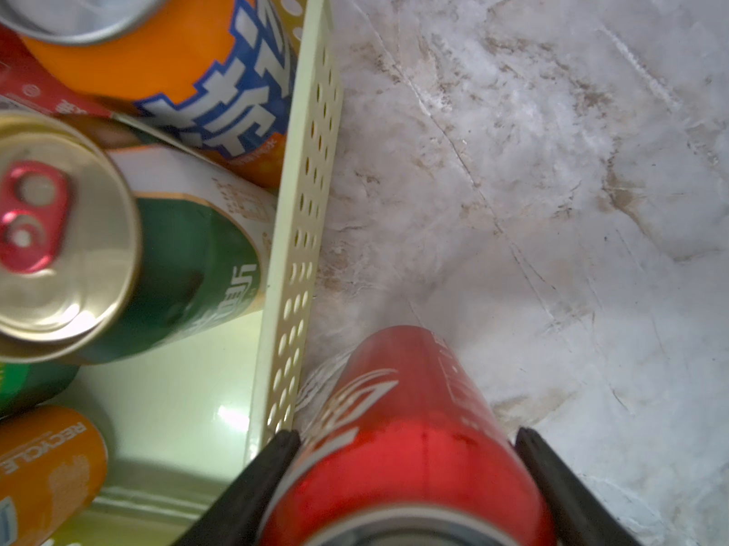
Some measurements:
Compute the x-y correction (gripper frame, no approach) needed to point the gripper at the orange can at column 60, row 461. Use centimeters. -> 17.9 centimeters left and 6.3 centimeters down
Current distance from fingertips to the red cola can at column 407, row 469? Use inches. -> 1.6 inches
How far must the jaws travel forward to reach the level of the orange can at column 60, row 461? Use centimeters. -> 3.6 centimeters
